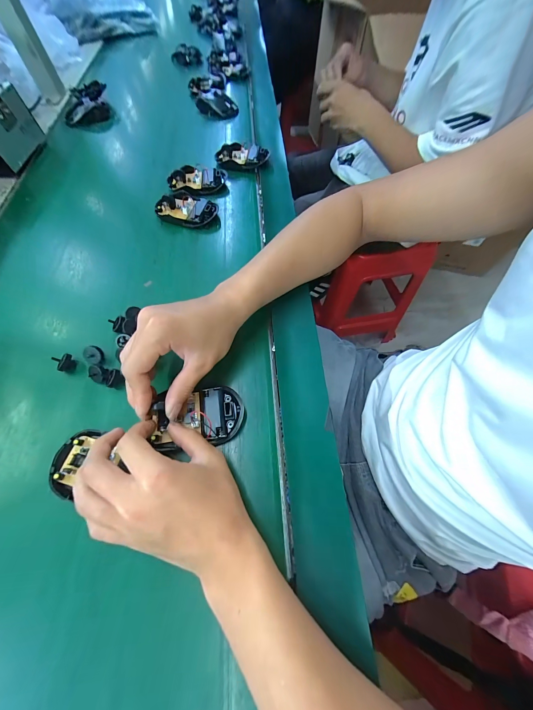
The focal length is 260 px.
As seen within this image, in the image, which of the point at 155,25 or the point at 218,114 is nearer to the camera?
the point at 218,114

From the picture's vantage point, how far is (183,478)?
0.18m

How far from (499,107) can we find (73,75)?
1.00m

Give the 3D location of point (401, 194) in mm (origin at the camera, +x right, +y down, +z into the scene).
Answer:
(140, -166, 268)

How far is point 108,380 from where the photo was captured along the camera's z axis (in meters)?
0.27

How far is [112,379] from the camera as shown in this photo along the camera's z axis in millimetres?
271

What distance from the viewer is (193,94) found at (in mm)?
586

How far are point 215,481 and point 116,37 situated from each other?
131.9 cm

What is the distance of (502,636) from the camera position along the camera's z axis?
1.200 ft

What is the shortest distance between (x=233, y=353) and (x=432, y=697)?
0.78 meters

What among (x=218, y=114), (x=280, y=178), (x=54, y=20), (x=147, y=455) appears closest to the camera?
(x=147, y=455)

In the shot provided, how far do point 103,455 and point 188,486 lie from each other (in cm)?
7.5

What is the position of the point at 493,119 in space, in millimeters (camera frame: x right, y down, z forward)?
(352, -366, 401)

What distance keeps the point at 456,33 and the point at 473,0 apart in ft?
0.10

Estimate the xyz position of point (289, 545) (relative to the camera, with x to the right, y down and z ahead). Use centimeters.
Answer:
(2.0, 16.2, 21.9)

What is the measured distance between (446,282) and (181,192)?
1369mm

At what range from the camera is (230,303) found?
0.24m

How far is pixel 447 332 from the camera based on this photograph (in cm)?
114.0

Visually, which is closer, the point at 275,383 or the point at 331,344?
the point at 275,383

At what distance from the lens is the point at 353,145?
0.76 m

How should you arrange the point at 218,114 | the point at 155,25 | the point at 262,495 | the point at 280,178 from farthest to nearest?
1. the point at 155,25
2. the point at 218,114
3. the point at 280,178
4. the point at 262,495

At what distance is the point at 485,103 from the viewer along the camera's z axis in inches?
15.38

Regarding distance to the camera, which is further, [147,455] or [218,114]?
[218,114]
